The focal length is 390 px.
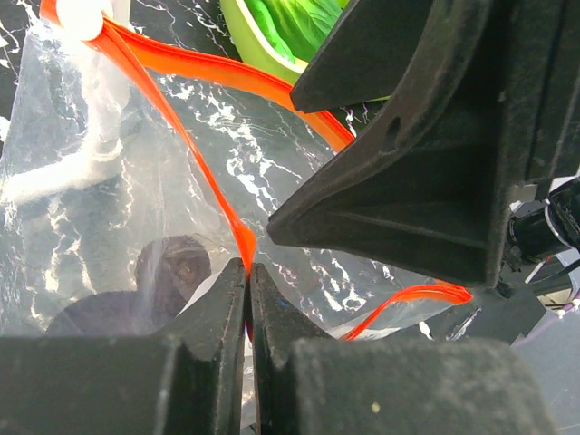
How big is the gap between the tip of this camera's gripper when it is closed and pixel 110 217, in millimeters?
262

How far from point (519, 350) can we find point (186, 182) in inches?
17.50

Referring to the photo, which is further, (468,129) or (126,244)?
(126,244)

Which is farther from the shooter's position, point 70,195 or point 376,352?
point 70,195

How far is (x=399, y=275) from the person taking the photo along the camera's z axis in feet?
1.546

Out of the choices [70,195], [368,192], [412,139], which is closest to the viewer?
[412,139]

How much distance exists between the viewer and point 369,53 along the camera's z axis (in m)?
0.178

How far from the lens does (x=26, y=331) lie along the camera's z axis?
296mm

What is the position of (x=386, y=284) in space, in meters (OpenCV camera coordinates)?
(0.109, 0.076, 0.459)

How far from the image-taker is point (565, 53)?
71 mm

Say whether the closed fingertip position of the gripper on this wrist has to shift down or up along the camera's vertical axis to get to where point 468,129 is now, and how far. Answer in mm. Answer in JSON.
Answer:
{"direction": "up", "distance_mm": 40}

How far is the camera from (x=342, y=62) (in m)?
0.183

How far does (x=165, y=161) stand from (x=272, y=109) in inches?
6.40

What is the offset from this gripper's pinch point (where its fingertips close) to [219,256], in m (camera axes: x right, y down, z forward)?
(-0.054, 0.020, 0.242)

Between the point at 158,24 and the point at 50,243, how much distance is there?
31.3 cm

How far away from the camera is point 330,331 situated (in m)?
0.407

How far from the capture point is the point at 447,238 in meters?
0.119

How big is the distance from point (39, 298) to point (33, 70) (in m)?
0.242

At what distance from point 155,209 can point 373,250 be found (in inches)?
11.42

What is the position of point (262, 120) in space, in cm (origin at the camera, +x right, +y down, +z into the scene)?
(-3.5, -12.0, 48.4)

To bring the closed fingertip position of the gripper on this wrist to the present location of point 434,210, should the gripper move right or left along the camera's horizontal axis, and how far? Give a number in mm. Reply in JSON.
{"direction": "right", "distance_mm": 60}

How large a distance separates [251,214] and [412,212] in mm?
311

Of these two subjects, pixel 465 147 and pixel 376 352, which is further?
pixel 465 147

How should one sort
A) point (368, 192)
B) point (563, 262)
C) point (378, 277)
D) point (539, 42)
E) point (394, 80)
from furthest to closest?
point (563, 262), point (378, 277), point (394, 80), point (368, 192), point (539, 42)

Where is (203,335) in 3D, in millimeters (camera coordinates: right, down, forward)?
(-17, 24, 77)

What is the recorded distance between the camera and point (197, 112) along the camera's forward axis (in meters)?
0.450

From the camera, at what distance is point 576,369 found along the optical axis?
52.3 centimetres
